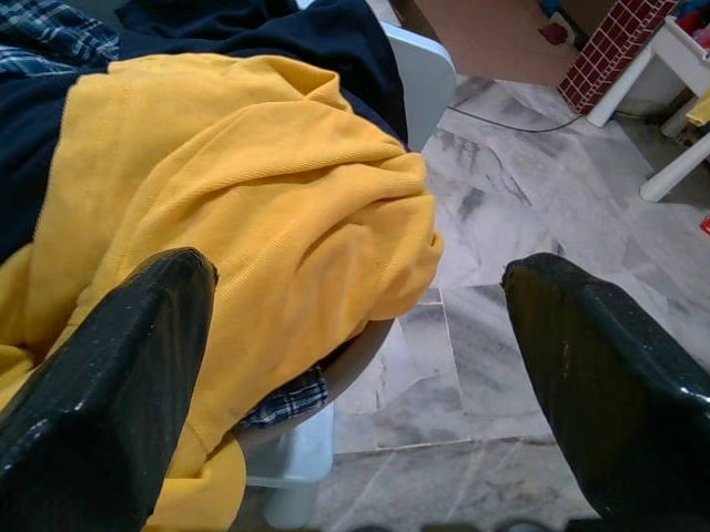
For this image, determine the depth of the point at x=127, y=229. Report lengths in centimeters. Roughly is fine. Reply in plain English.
It's roughly 17 cm from the lens.
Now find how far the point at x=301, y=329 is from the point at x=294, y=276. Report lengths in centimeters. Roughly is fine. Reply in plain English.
About 3 cm.
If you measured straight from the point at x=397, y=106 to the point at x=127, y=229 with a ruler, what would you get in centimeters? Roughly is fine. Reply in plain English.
My estimate is 32 cm.
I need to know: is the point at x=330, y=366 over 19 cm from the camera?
Yes.
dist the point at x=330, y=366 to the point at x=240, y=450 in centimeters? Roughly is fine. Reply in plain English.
That's roughly 7 cm.
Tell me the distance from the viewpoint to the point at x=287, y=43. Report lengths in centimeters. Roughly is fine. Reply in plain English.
Roughly 35 cm.
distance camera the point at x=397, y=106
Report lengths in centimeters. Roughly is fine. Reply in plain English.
Its depth is about 43 cm.
